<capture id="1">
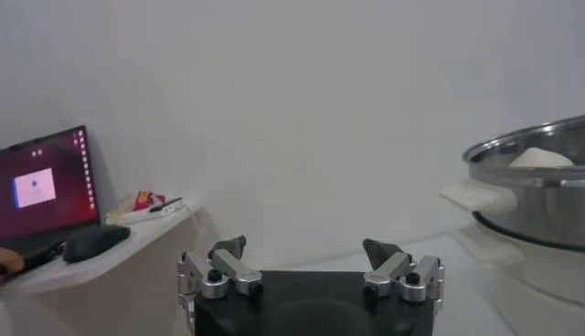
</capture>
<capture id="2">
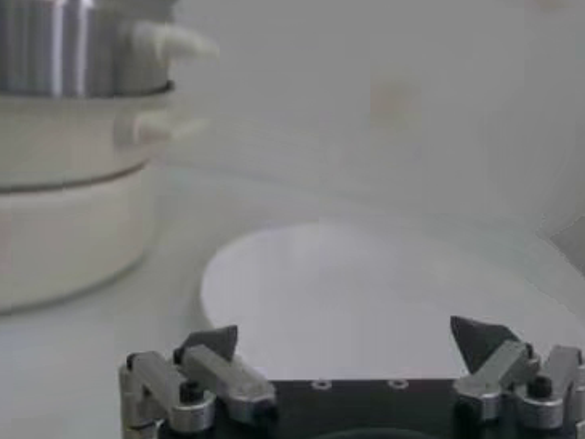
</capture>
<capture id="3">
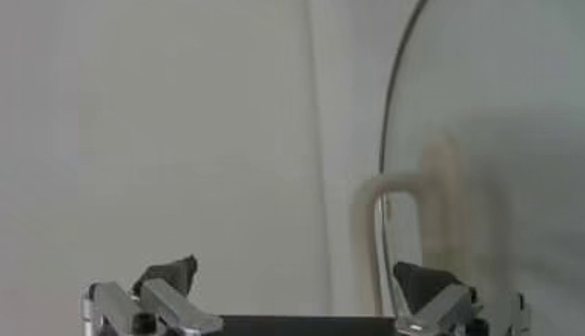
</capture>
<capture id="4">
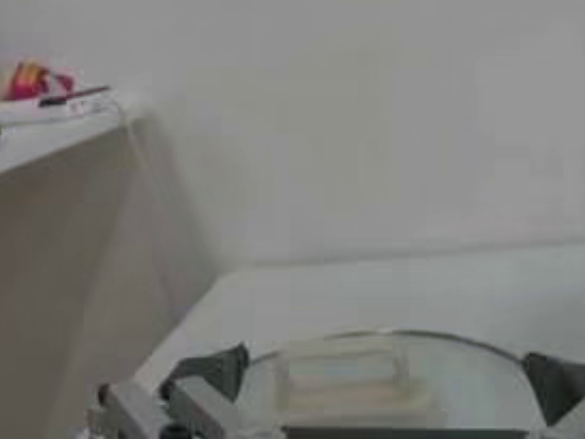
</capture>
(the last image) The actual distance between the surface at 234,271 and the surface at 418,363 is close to 13 inches.
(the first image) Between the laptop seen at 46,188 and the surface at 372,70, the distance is 31 inches.
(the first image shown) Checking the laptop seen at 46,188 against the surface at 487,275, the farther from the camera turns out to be the laptop seen at 46,188.
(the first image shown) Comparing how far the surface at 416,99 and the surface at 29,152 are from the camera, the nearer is the surface at 416,99.
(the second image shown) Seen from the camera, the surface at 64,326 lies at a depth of 14 inches.
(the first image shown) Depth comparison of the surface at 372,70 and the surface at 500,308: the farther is the surface at 372,70.
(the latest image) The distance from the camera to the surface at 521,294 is 25 inches.
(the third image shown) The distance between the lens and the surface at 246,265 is 22 inches.
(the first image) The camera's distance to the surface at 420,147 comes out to 25 inches.
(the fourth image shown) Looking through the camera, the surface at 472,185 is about 29 inches away.
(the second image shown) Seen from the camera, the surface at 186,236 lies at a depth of 21 inches.
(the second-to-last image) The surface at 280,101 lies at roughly 21 inches from the camera.
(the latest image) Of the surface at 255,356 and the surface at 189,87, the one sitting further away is the surface at 189,87.
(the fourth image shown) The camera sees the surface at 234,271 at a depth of 33 inches.
